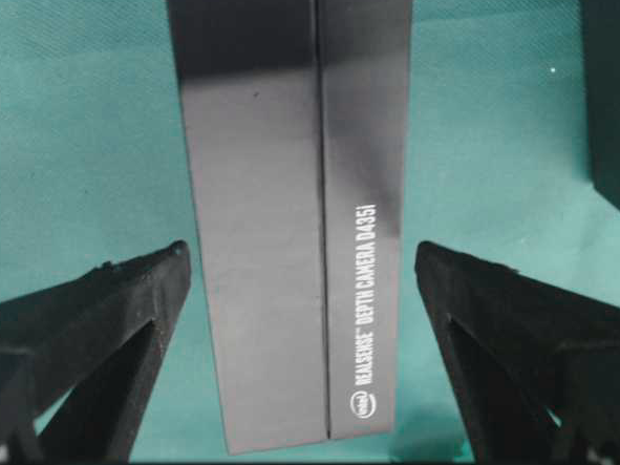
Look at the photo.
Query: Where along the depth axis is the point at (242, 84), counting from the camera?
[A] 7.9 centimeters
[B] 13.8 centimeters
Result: B
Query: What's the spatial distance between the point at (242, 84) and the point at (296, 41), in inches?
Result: 0.6 inches
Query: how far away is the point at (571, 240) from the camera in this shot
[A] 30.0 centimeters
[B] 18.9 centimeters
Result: A
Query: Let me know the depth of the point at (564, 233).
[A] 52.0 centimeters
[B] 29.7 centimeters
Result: B
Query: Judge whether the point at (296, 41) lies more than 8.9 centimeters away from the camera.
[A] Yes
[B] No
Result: A
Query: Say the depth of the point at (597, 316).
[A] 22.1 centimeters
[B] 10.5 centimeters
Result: B
